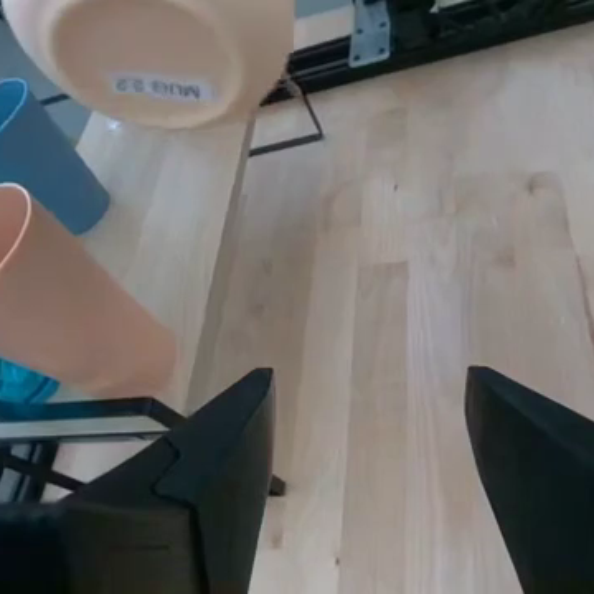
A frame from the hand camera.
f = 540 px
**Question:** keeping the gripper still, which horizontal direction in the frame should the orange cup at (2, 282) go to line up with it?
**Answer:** right

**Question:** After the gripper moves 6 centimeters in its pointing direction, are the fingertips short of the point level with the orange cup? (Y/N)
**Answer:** Y

